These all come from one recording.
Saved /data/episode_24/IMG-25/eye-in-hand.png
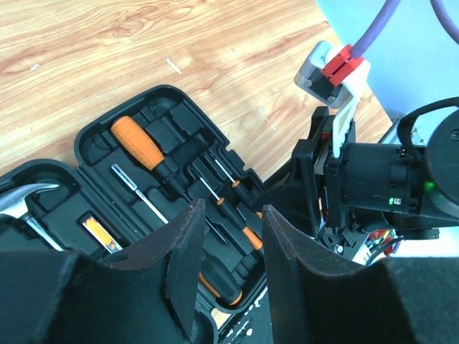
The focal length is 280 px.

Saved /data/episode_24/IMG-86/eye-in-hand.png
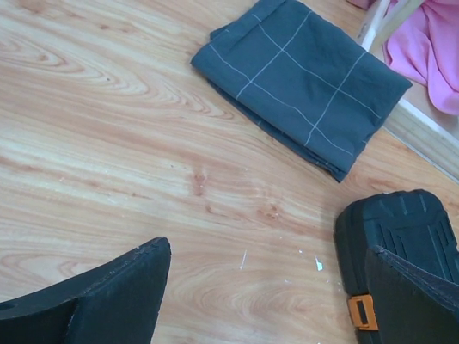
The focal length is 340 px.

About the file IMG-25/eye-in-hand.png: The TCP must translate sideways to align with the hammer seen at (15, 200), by 7.4 in left.
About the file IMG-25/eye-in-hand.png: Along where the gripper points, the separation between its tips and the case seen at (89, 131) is 5.0 in.
